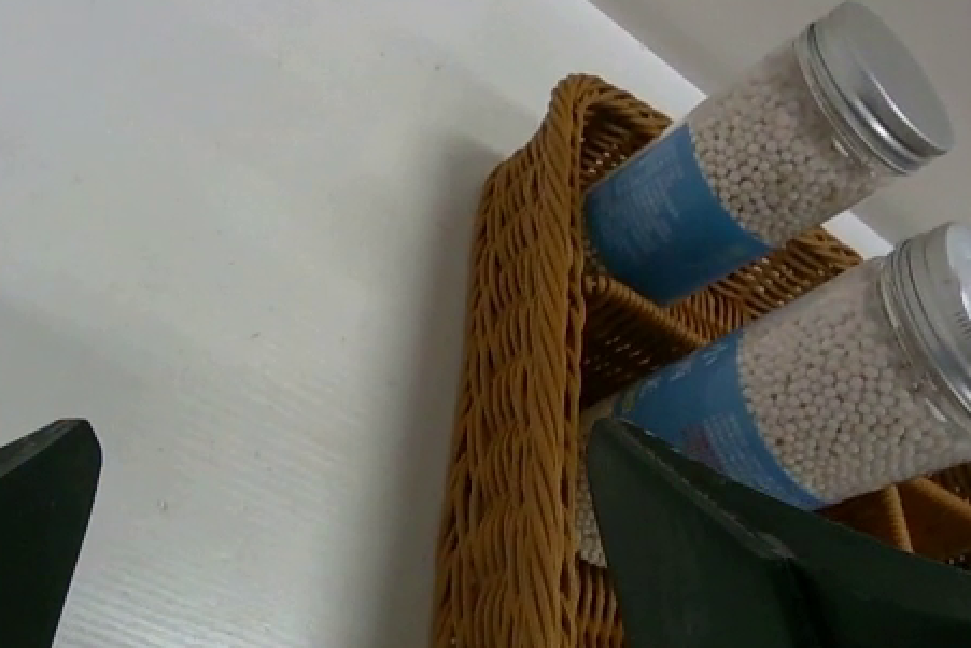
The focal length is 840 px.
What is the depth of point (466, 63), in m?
0.428
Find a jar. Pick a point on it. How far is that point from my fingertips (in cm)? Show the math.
Where the fingertips would meet: at (338, 439), depth: about 14.9 cm
Jar: at (838, 113), depth: about 25.2 cm
Ahead = object depth - fingertip depth = 25.2 - 14.9 = 10.3 cm
Right of the fingertips: about 14.8 cm
Down from the fingertips: about -8.7 cm
Distance = sqrt(ahead^2 + right^2 + down^2) = sqrt(10.3^2 + 14.8^2 + (-8.7)^2) = 20.0 cm
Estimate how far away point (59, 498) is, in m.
0.135
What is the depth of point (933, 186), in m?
0.625
